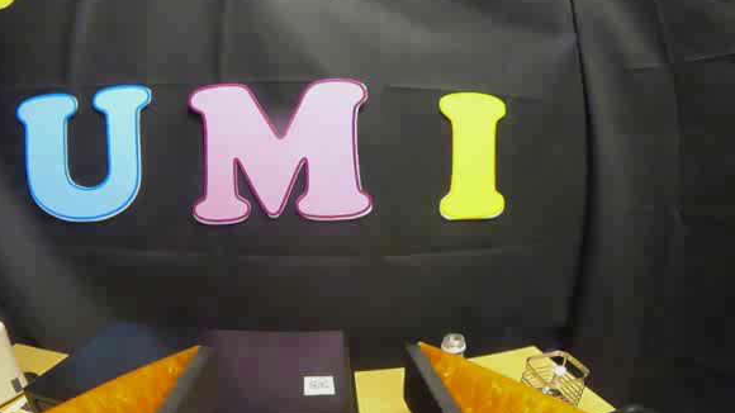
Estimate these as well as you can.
1. the surface at (394, 362) or the surface at (129, 224) nearer to camera
surface at (129, 224)
2. What distance is there between the surface at (283, 133) and the surface at (262, 171), in m?
0.094
3. Estimate the camera's range to the surface at (283, 133). (in m)
0.778
4. What's the camera's distance to the surface at (150, 119), in m?
0.719
5. how far between the surface at (262, 246) and the surface at (150, 119)
(in m)
0.367
